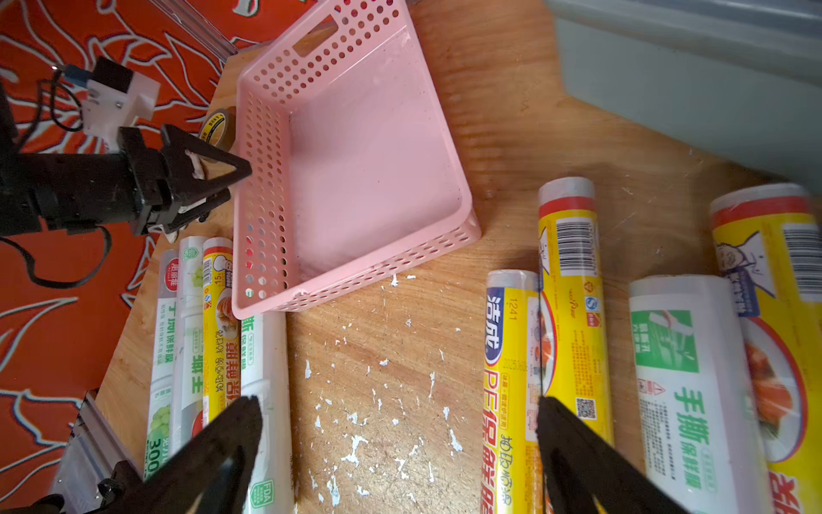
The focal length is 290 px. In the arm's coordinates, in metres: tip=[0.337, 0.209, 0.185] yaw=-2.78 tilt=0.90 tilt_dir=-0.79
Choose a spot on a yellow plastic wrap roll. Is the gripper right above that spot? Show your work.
Yellow plastic wrap roll: at (512, 378)
Where the gripper would land: (491, 387)
Offset right in the picture ≈ 0.015 m
Offset up in the picture ≈ 0.007 m
Picture right, in the arm's axes = (cos(yaw), sin(yaw)) = (cos(-2.78), sin(-2.78)) = (-0.935, -0.354)
Picture up, in the arm's axes = (-sin(yaw), cos(yaw)) = (0.354, -0.935)
Move = offset right × picture right + offset up × picture up = 0.015 × (-0.935, -0.354) + 0.007 × (0.354, -0.935) = (-0.012, -0.012) m
Target = tip + move = (0.337, 0.209) + (-0.012, -0.012) = (0.325, 0.197) m
Distance to move = √((-0.012)² + (-0.012)²) = 0.017 m
Lined up (within 0.02 m)? 0.017 < 0.02, so yes
